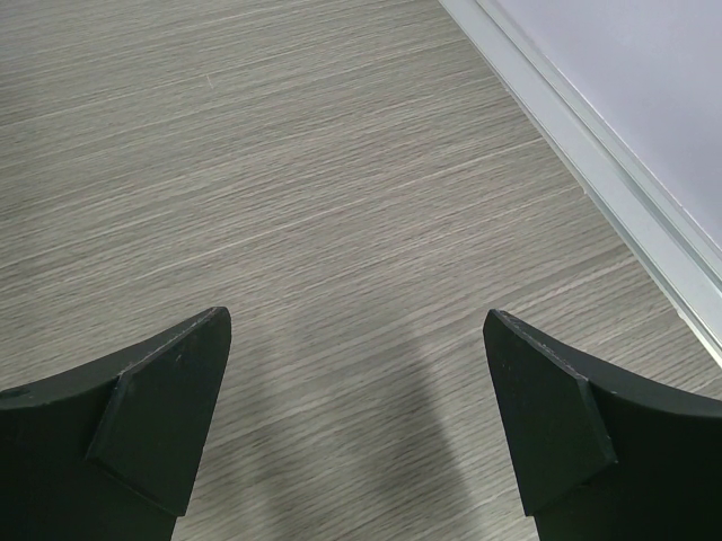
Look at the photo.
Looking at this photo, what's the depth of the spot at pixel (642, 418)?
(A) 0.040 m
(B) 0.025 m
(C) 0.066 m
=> C
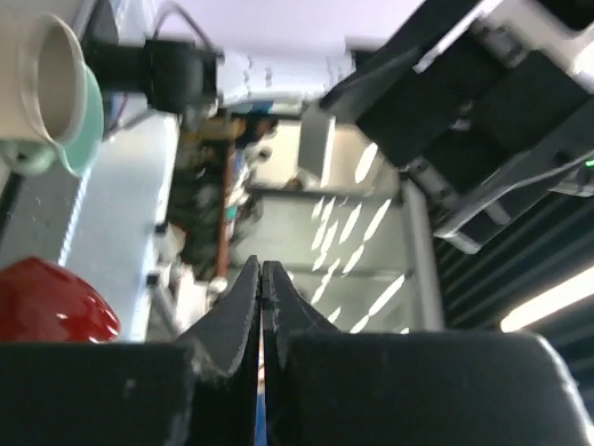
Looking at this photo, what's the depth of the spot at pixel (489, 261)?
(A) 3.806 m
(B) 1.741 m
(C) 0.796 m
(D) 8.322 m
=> A
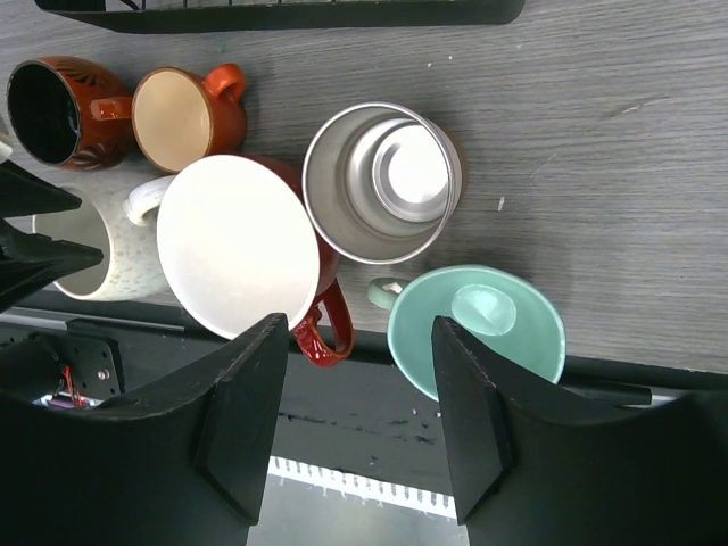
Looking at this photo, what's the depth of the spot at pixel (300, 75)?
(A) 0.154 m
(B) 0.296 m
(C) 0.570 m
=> B
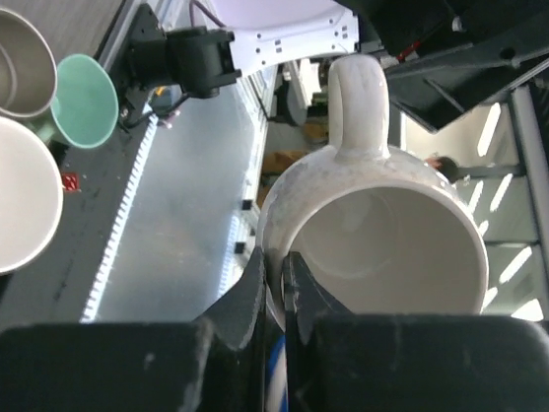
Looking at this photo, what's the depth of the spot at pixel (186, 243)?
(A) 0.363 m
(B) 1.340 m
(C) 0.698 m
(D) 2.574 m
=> C
